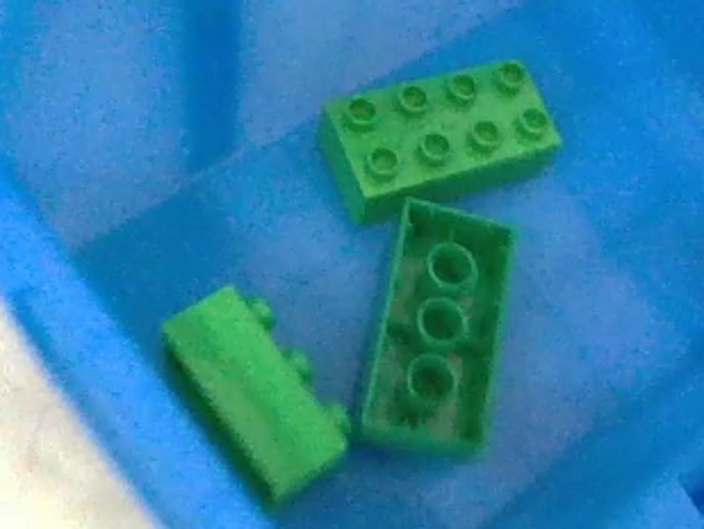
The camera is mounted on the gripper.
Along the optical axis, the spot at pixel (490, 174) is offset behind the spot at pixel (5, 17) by 9.1 cm.
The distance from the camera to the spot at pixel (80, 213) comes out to 23.5 cm.
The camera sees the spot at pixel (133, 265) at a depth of 24.8 cm.
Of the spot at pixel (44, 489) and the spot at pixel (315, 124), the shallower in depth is the spot at pixel (44, 489).
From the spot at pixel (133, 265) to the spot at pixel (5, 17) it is 9.1 cm.
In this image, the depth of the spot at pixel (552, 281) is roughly 26.4 cm.
